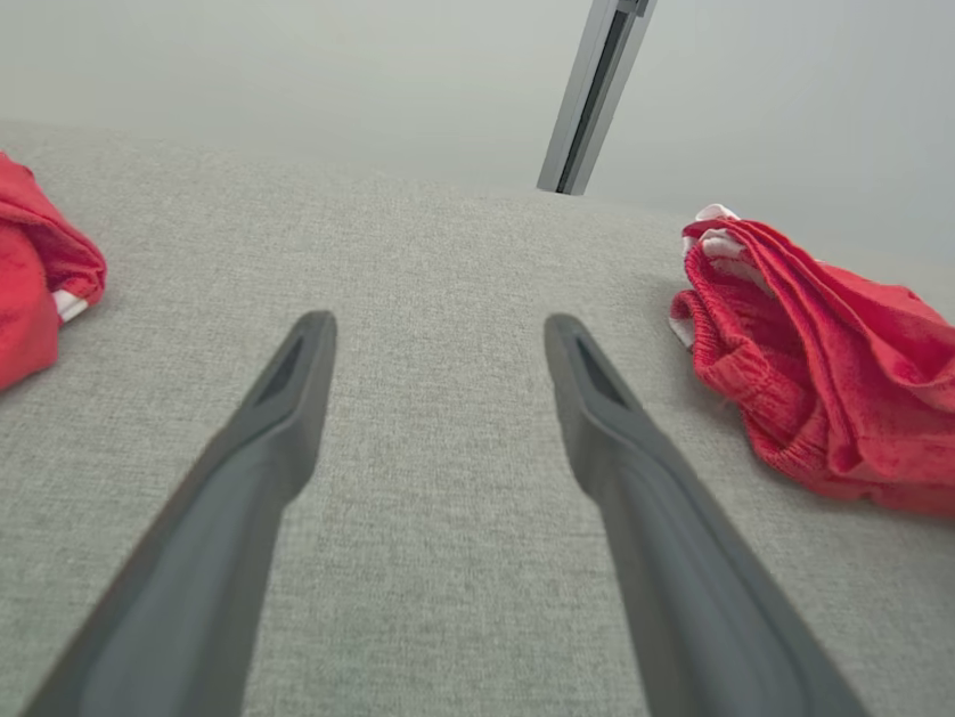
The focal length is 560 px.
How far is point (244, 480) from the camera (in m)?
0.071
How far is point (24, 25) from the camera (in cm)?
60.3
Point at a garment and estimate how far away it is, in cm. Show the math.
Position in the image: (870, 389)
Edge pixels: (861, 500), (943, 319)
Size in pixels = sqrt((943 - 861)^2 + (500 - 319)^2) = 199 px
Real size ≈ 7.6 cm
Depth = focal length * real size / size in pixels = 560 * 7.6 / 199 = 21.4 cm
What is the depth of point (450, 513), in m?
0.185
